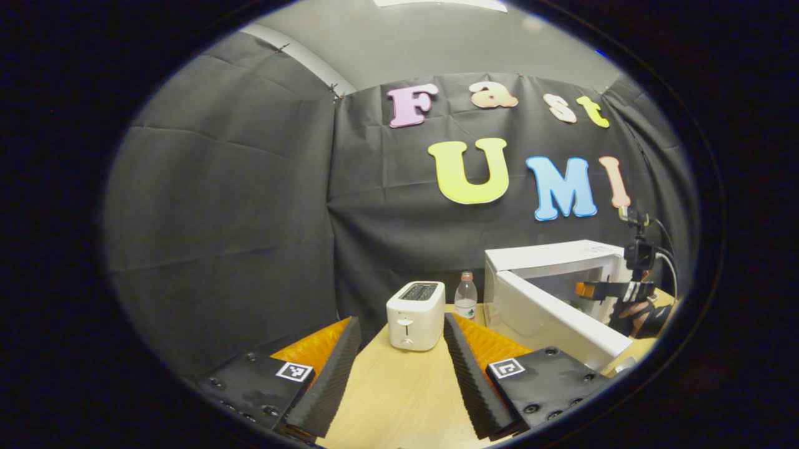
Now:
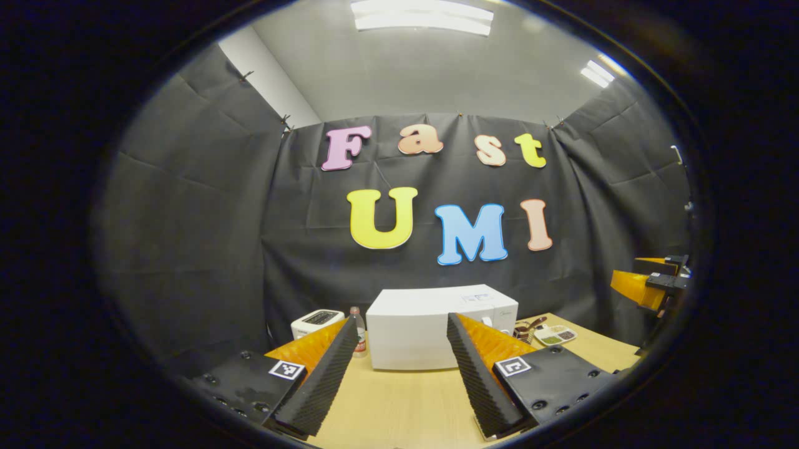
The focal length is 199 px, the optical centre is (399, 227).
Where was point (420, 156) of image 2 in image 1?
[497, 109]
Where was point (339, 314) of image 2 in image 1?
[440, 285]
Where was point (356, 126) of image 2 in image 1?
[418, 84]
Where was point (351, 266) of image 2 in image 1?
[441, 227]
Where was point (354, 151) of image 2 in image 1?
[424, 106]
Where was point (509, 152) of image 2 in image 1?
[576, 111]
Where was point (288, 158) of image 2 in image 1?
[348, 120]
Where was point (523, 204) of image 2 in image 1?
[601, 160]
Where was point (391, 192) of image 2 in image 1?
[477, 143]
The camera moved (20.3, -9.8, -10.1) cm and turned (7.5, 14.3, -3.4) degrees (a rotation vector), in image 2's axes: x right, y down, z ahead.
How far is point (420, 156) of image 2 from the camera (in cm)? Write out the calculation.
In image 1: (497, 109)
Lens distortion: too large to triangulate
Estimated depth ≈ 103.6 cm
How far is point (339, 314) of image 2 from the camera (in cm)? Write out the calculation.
In image 1: (440, 285)
Lens distortion: too large to triangulate
Estimated depth ≈ 68.2 cm
